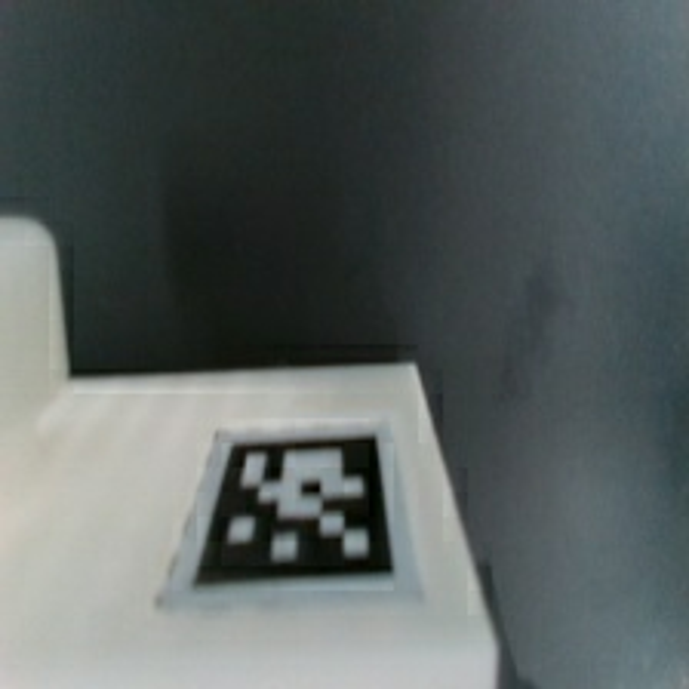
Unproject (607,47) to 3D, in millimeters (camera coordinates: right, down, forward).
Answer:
(41, -26, 77)

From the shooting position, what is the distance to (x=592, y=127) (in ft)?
0.258

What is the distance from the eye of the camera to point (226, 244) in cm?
8.0

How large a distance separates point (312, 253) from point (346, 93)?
0.051ft

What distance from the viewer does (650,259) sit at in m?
0.083

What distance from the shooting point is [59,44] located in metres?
0.075

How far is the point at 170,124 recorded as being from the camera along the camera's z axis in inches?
3.03

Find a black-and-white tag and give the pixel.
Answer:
[299,512]

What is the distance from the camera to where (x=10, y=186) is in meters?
0.078

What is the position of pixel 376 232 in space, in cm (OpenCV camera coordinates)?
(0.5, -1.0, 8.1)

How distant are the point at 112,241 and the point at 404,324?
0.049 meters

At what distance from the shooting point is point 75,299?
0.081 m

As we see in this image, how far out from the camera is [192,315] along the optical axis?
0.269ft

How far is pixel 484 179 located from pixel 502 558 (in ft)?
0.131

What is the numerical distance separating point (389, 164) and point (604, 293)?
0.128 feet
